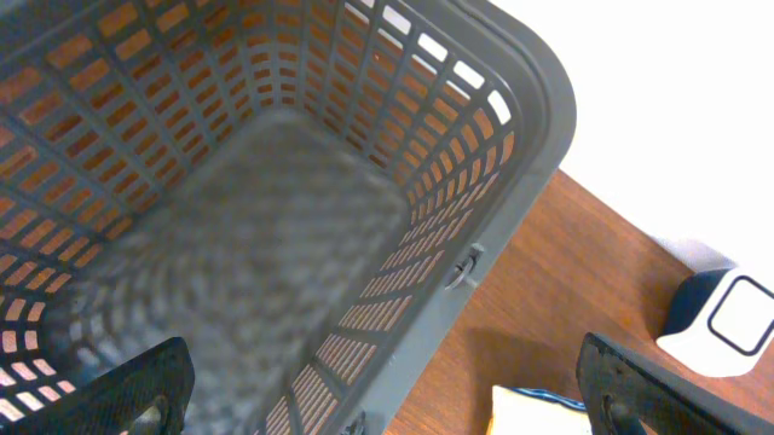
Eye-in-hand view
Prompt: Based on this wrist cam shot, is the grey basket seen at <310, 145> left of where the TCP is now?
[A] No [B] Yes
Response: [B] Yes

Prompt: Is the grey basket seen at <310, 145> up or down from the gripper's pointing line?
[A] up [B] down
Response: [B] down

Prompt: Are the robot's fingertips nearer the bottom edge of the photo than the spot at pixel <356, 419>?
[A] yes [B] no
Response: [B] no

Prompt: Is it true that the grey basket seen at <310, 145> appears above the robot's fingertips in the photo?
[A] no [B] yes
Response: [B] yes

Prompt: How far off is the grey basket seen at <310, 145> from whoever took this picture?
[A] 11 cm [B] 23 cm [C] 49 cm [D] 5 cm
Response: [C] 49 cm

